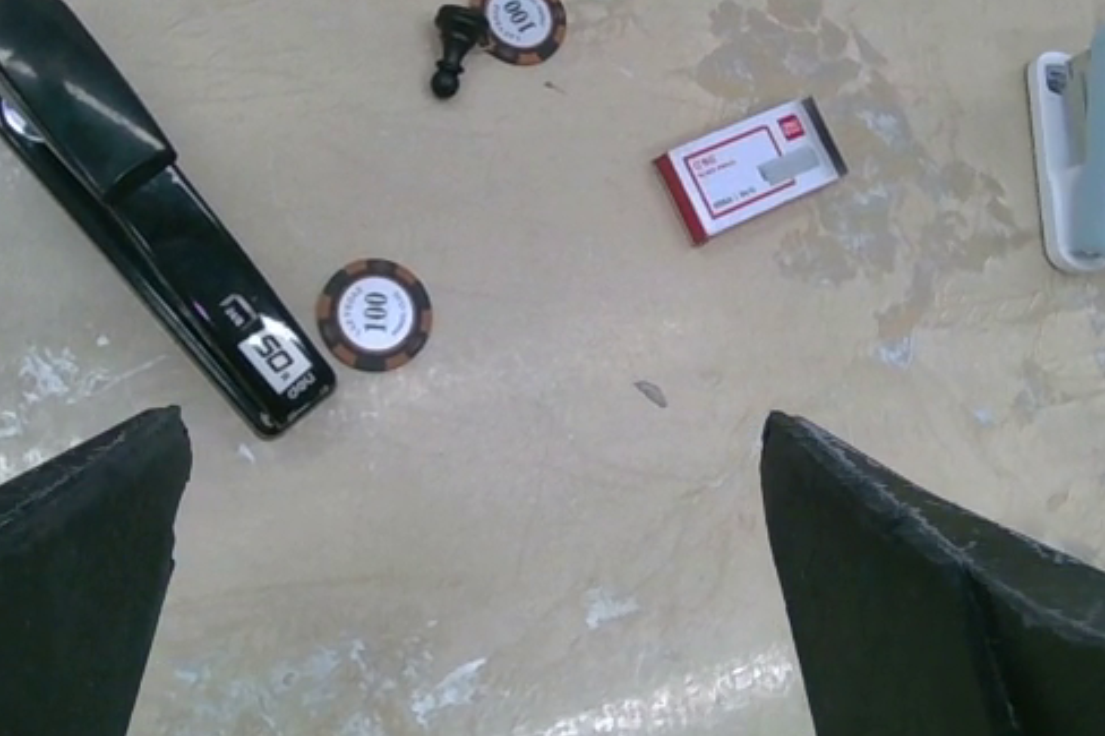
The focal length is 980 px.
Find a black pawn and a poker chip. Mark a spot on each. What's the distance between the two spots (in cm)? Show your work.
Black pawn: pixel (460, 21), depth ≈ 36.1 cm
Poker chip: pixel (374, 300), depth ≈ 34.0 cm
Offset in the image plane ≈ 10.7 cm
Depth offset = 36.1 − 34.0 = 2.1 cm
Distance = √(offset in the image plane² + depth offset²) = √(10.7² + 2.1²) = 10.9 cm
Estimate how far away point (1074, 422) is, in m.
0.42
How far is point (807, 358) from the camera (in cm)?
38.9
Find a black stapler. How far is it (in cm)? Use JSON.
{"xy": [75, 123], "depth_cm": 26.4}
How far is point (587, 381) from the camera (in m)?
0.36
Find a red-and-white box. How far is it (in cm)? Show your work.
Location: (768, 161)
Edges: (732, 125), (771, 210)
Apparent span = √((771 − 732)² + (210 − 125)²) = 94 px
True span ≈ 3.7 cm
Distance from the camera = focal length × true span / apparent span = 980 × 3.7 / 94 = 38.6 cm
